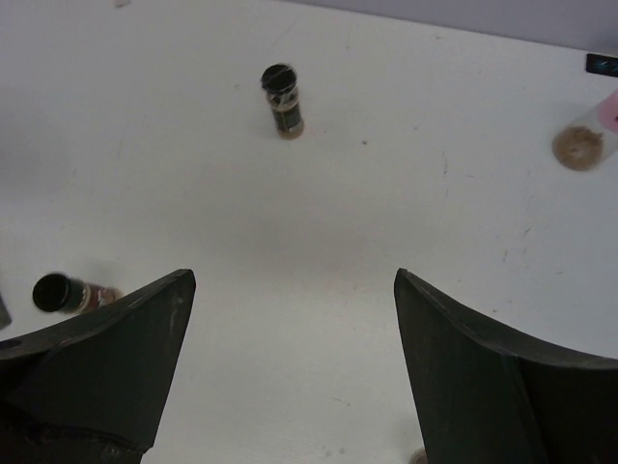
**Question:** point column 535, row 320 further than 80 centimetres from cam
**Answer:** No

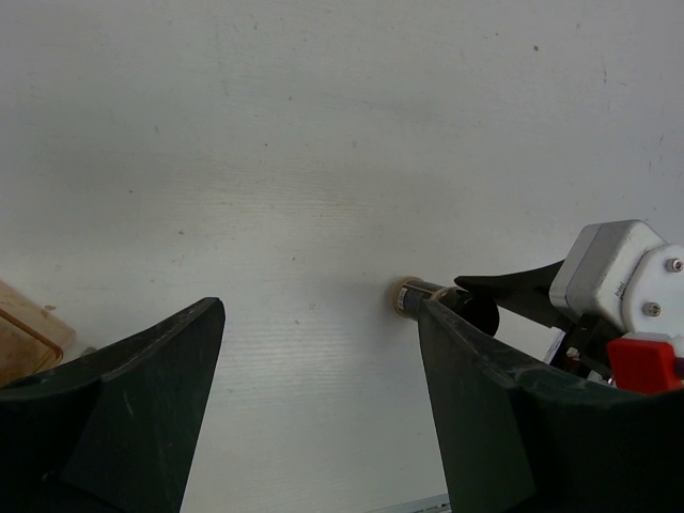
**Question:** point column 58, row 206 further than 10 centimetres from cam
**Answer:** Yes

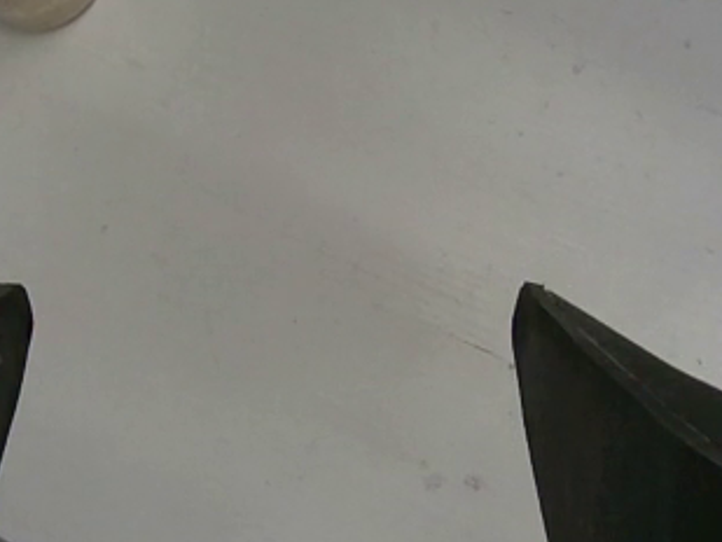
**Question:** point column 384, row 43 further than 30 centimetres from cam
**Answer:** Yes

